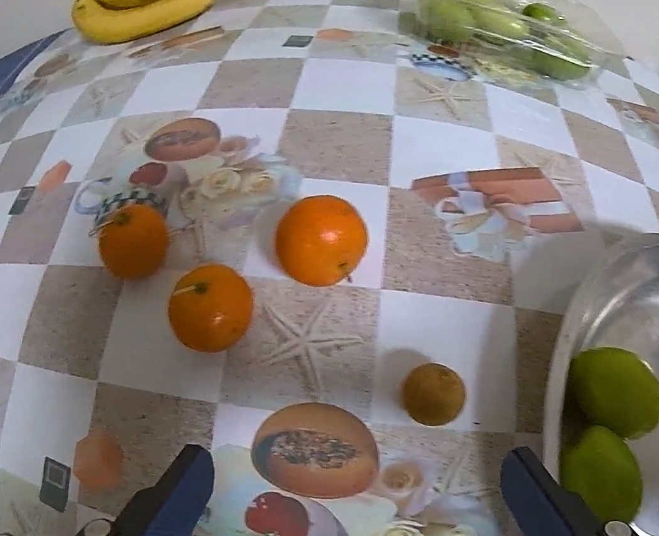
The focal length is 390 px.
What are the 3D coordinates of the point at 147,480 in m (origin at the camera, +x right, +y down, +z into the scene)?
(-0.082, 0.088, 0.138)

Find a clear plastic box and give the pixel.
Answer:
(505, 21)

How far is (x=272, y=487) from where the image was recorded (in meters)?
0.138

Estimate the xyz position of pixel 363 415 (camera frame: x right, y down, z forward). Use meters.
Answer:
(0.014, 0.061, 0.152)

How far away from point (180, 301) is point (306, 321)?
2.22 inches

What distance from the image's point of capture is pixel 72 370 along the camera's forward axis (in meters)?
0.162

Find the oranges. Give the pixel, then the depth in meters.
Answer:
(320, 239), 0.153 meters

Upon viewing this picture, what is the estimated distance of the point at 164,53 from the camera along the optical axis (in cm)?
28.9

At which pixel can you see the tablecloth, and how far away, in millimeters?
[335, 148], 220 millimeters

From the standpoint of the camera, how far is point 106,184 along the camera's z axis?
21.6 cm

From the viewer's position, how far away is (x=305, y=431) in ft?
0.489

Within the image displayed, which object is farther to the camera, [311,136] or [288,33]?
[288,33]

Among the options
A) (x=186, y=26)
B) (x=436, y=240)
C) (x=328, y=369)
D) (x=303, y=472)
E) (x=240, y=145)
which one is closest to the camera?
(x=303, y=472)

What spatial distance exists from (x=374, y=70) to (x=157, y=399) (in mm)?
252

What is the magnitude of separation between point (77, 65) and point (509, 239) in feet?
1.414

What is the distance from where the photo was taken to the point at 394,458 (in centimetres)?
14.3

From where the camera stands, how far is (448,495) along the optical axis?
5.27 inches

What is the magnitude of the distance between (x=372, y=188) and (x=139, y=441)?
171mm

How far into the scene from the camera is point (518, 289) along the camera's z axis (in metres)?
0.178

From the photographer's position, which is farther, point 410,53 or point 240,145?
point 410,53
